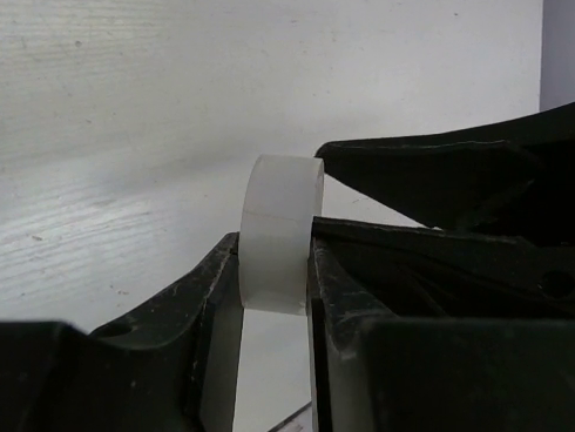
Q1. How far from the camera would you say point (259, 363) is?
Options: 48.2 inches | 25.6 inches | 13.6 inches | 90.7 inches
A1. 13.6 inches

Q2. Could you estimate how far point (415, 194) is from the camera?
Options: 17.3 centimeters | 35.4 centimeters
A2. 17.3 centimeters

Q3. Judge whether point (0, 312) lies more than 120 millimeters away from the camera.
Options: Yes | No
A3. Yes

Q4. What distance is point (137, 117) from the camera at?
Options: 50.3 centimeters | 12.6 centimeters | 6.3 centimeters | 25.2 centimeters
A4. 25.2 centimeters

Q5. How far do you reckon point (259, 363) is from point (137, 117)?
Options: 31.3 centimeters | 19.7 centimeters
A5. 19.7 centimeters

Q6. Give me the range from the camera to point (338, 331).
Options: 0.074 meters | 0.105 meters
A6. 0.074 meters

